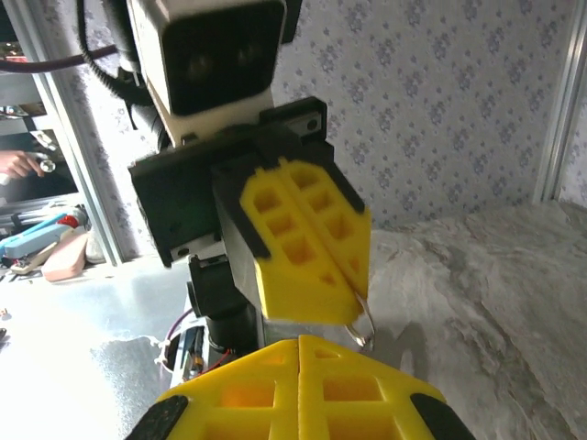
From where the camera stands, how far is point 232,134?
0.508 feet

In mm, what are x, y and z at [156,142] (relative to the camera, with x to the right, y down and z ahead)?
(-81, -45, 208)

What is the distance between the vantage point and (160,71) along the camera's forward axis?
11.4cm

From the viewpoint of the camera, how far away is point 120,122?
0.67 meters

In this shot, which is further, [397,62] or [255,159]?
[397,62]

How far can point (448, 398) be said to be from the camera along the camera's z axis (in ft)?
1.35

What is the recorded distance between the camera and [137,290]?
0.68 m

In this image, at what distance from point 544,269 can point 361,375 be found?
2.210 feet

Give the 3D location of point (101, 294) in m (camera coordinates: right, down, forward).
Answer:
(-0.365, 0.140, 0.672)

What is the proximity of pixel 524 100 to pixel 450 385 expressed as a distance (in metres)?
0.66

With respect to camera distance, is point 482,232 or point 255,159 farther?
point 482,232

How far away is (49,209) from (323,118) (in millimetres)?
1172

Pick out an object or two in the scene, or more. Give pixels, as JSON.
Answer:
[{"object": "keyring", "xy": [364, 321]}]

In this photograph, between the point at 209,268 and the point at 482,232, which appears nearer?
the point at 209,268

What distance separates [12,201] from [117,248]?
0.73 meters

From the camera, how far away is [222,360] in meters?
0.48

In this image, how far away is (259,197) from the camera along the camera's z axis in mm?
137

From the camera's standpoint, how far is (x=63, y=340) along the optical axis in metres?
0.57
